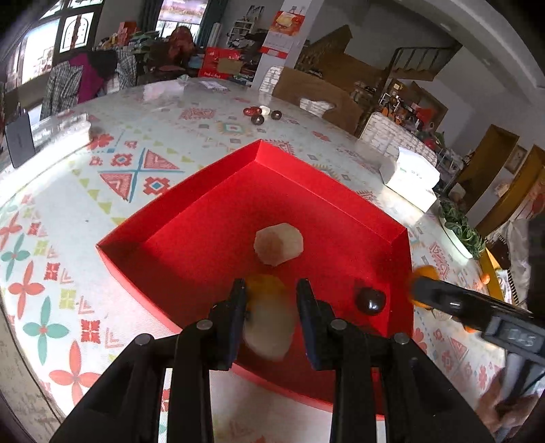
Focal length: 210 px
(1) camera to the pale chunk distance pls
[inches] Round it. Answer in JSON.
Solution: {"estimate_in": 6}
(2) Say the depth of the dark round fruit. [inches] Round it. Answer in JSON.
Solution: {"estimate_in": 6}
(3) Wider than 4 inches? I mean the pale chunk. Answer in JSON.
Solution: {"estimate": false}
